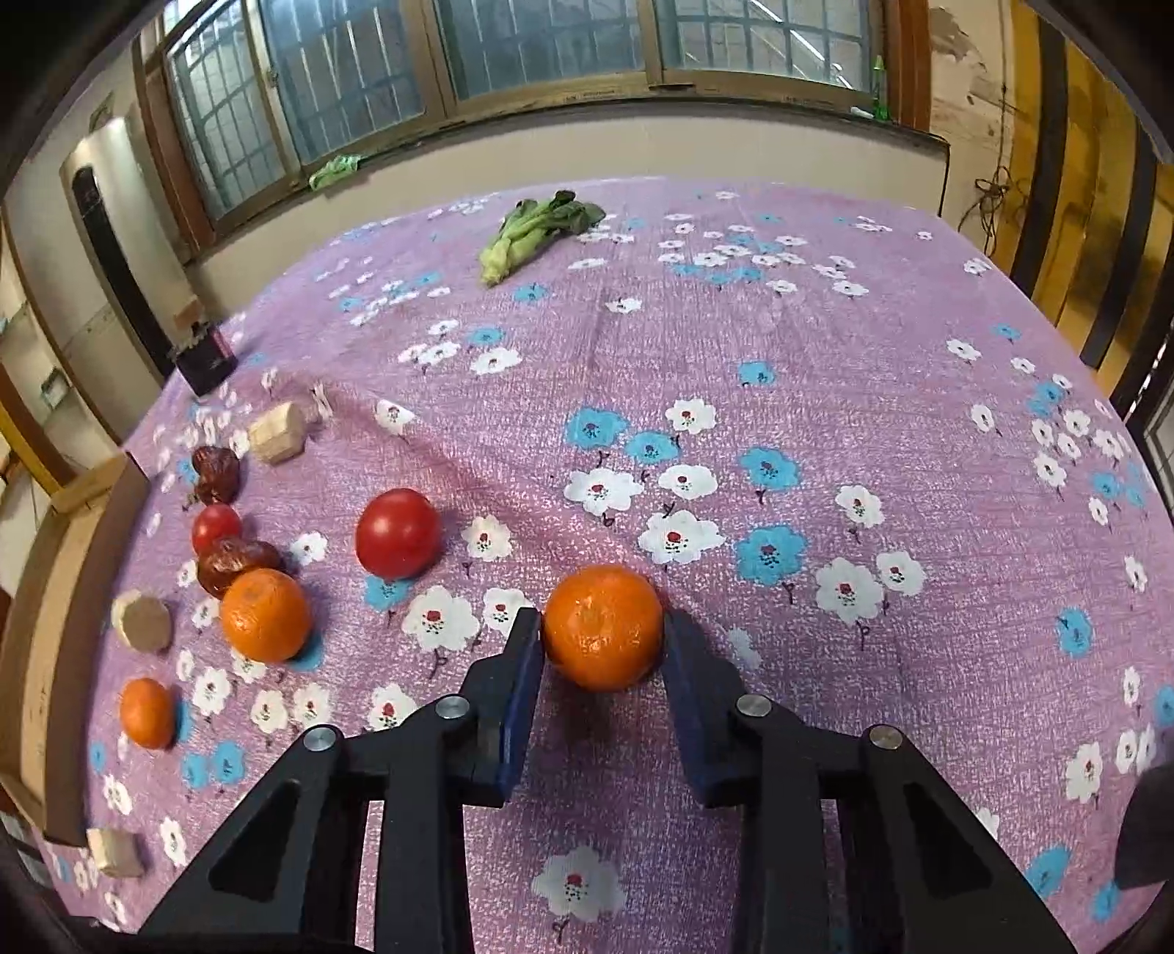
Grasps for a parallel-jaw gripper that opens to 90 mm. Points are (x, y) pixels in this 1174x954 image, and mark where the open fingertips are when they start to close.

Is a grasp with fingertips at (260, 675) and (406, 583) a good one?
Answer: No

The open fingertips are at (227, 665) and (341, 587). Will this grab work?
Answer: Yes

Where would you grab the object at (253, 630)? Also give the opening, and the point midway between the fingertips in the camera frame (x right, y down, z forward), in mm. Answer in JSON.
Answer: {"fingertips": [[224, 687], [347, 562]], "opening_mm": 79, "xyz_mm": [-122, 47, 137]}

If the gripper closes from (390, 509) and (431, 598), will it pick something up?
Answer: Yes

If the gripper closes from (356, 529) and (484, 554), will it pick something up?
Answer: Yes

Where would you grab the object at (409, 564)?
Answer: [[332, 574], [489, 558]]

